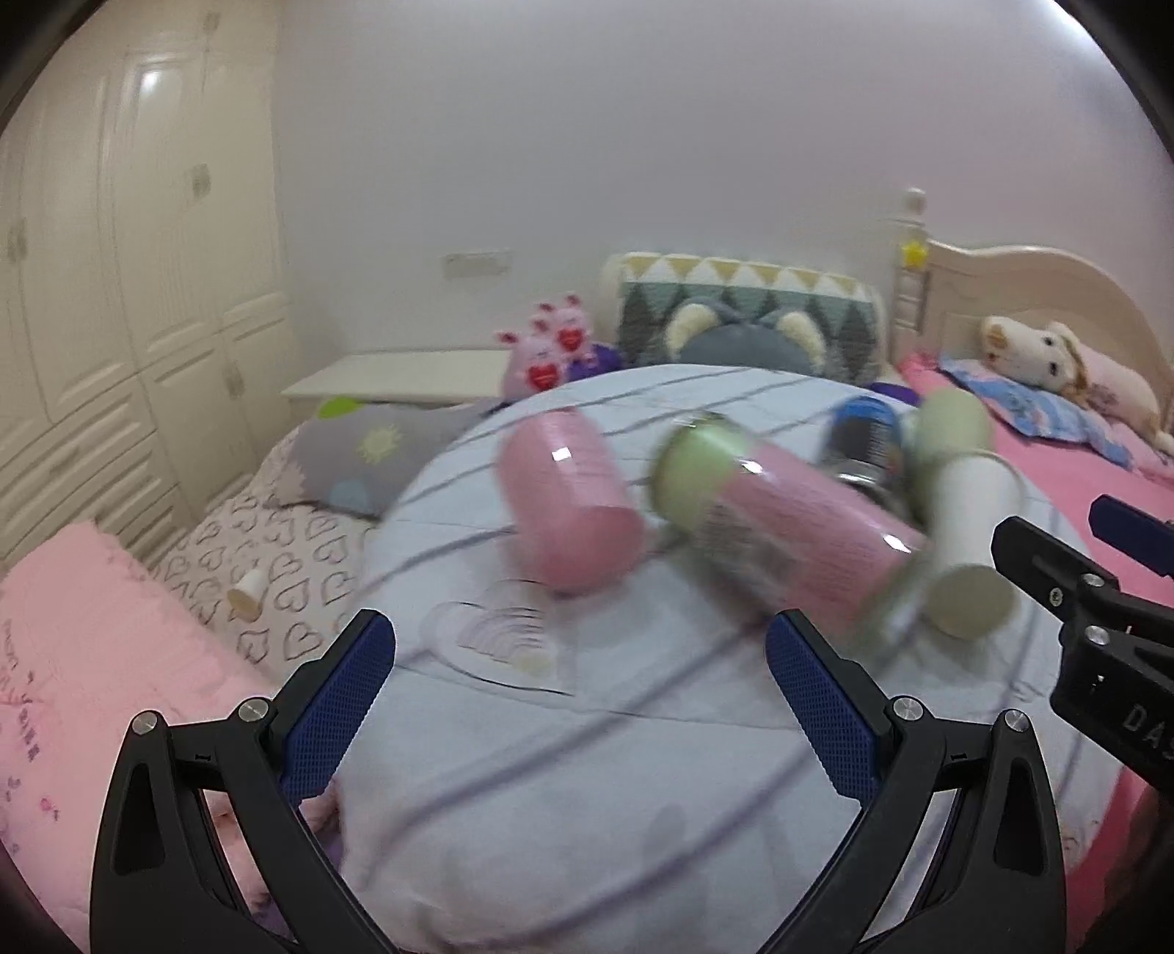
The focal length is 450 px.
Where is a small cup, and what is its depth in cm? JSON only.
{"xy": [580, 528], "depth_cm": 18.6}
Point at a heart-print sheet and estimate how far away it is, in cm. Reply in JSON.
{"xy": [307, 551], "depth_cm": 87.6}
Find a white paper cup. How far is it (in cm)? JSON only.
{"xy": [963, 485], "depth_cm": 17.9}
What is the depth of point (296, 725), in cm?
6.1
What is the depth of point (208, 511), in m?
1.30
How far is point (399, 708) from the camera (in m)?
0.16
